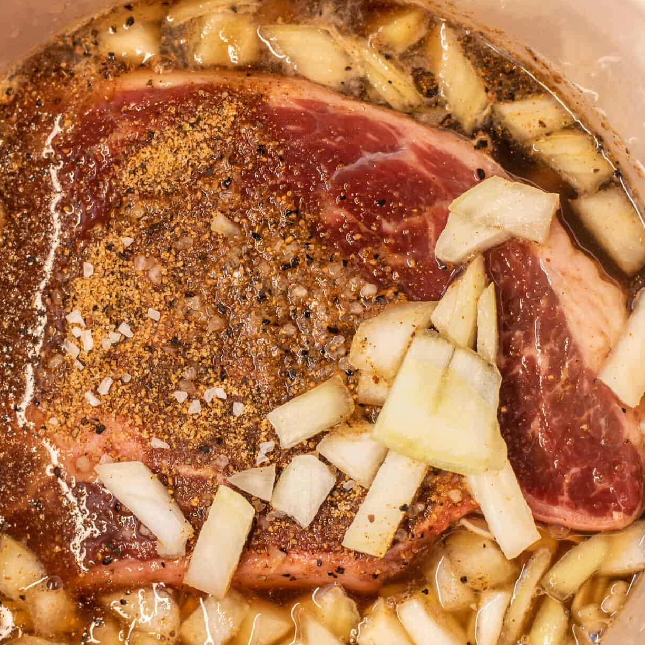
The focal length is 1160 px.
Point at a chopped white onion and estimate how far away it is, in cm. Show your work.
Location: (443, 408)
Endpoints: (412, 341), (473, 471)
Size in the image = sqrt((473 - 412)^2 + (471 - 341)^2) = 144 px
True size ≈ 3.4 cm
Depth = focal length * true size / size in the image = 1160 * 3.4 / 144 = 27.4 cm
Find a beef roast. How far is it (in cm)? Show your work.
Location: (287, 310)
Endpoints: (55, 223), (643, 450)
Size in the image = sqrt((643 - 55)^2 + (450 - 223)^2) = 630 px
True size ≈ 15.6 cm
Depth = focal length * true size / size in the image = 1160 * 15.6 / 630 = 28.7 cm
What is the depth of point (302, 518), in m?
0.287
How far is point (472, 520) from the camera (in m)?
0.297
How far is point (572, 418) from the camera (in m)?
0.290
